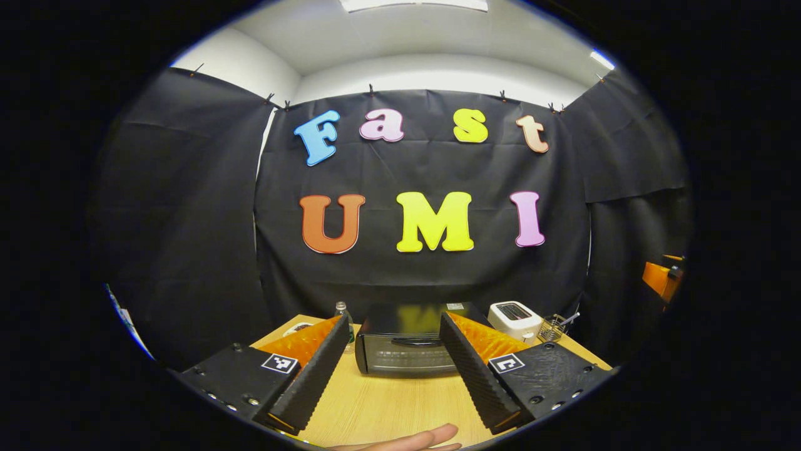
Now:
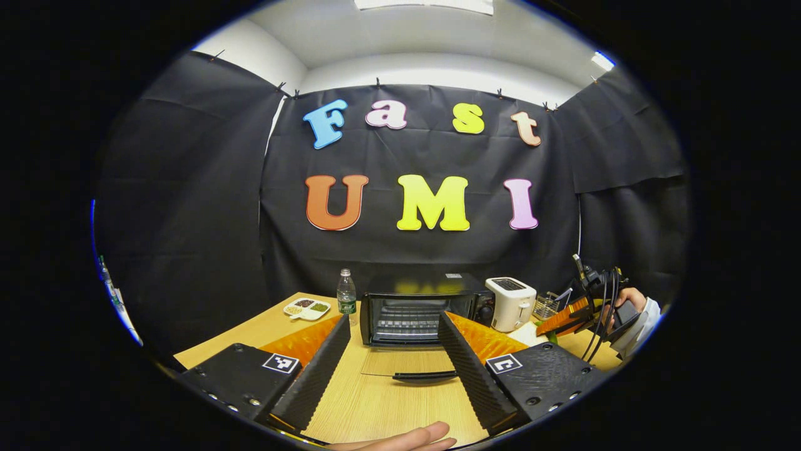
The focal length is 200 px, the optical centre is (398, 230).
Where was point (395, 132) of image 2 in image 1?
[391, 145]
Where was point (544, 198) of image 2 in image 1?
[552, 211]
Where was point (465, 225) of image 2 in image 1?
[469, 245]
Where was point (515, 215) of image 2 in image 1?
[522, 232]
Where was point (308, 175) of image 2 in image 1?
[302, 195]
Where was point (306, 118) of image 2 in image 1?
[297, 132]
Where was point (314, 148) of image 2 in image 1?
[307, 165]
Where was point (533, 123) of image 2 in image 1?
[539, 127]
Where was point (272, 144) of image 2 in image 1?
[264, 161]
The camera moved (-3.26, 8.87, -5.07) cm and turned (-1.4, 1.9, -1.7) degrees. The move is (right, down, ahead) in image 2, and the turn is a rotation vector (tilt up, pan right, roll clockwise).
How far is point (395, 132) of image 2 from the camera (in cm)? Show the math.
Match in image 1: (391, 145)
Lens distortion: too large to triangulate
Estimated depth ≈ 96.9 cm
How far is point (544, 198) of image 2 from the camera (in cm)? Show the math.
Match in image 1: (552, 211)
Lens distortion: too large to triangulate
Estimated depth ≈ 86.3 cm
